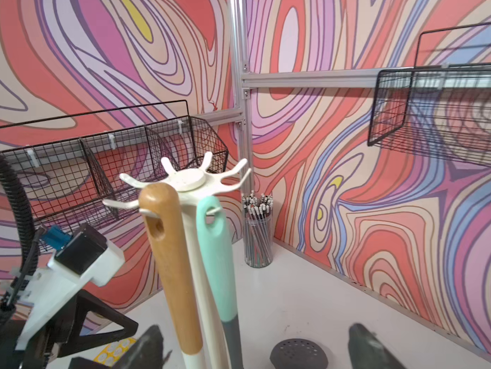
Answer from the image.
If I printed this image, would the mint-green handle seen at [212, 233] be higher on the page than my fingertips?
yes

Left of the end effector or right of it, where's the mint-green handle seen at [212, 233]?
left

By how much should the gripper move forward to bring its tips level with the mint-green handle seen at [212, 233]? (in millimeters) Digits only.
57

